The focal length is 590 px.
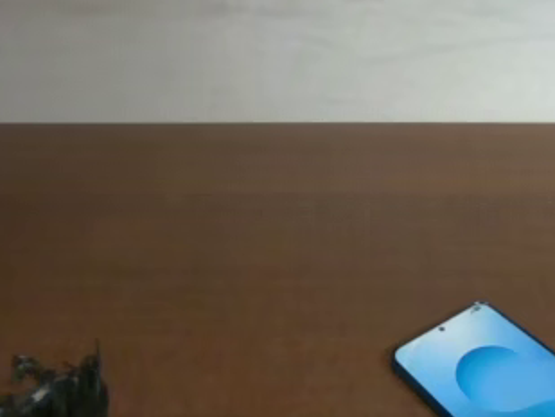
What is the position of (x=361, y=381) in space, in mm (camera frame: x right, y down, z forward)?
(47, 96, 320)

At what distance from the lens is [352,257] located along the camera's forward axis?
0.421m

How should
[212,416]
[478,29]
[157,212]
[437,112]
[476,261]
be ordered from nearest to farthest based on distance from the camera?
[212,416] → [476,261] → [157,212] → [478,29] → [437,112]

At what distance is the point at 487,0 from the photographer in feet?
1.750

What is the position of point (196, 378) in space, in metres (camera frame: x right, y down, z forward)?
(-0.043, 0.095, 0.340)

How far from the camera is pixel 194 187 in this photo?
0.534m

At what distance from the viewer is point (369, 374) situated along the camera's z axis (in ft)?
1.065

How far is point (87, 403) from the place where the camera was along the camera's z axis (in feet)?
0.333

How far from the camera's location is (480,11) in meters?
0.540

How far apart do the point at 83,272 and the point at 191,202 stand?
10.7 centimetres

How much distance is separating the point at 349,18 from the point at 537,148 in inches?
8.89

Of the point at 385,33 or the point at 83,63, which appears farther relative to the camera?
the point at 83,63

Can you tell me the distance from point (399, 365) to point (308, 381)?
5.2 centimetres

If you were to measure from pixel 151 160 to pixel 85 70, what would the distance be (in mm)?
140

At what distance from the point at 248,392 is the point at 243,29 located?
388mm

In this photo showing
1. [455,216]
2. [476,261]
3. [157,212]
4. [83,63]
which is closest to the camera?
[476,261]

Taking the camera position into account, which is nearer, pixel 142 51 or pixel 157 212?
pixel 157 212

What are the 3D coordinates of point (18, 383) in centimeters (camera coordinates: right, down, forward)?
(-14.0, 9.7, 35.3)

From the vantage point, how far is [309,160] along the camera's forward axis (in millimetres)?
560

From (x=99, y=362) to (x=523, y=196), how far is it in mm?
341

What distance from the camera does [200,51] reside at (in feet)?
2.020

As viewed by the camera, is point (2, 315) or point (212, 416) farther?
point (2, 315)

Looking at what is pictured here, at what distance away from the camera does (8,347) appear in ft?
1.251
